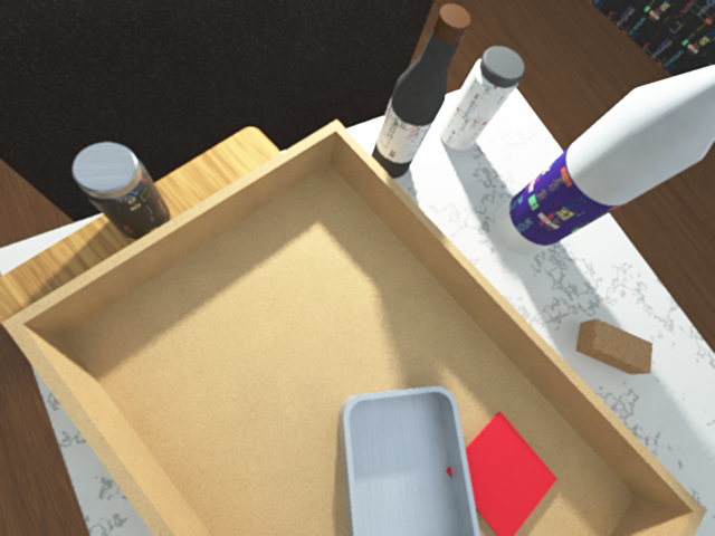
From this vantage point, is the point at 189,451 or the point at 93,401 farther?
the point at 189,451

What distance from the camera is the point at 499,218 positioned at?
0.552 m

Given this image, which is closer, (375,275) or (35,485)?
(375,275)

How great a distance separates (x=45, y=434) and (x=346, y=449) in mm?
988

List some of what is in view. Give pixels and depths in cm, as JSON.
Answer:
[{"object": "tile", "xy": [505, 476], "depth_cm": 43.9}, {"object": "box", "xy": [615, 347], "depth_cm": 49.8}, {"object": "jar", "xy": [482, 97], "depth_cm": 49.3}]

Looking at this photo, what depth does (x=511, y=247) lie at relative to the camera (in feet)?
1.804

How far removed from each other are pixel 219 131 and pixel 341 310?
0.523 meters

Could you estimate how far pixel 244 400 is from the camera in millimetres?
422

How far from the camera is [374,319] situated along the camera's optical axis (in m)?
0.479

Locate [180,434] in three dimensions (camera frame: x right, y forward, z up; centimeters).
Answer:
(-18.6, 40.0, -17.5)

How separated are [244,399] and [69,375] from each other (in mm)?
163

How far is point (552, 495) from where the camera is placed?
45.0cm

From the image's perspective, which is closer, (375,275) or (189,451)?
(189,451)

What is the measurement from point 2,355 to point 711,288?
2.377 meters

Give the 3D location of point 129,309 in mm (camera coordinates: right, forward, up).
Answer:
(-258, 430, -47)

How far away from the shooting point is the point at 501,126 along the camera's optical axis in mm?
631

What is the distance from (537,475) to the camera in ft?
1.464

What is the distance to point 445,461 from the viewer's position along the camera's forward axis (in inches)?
17.21
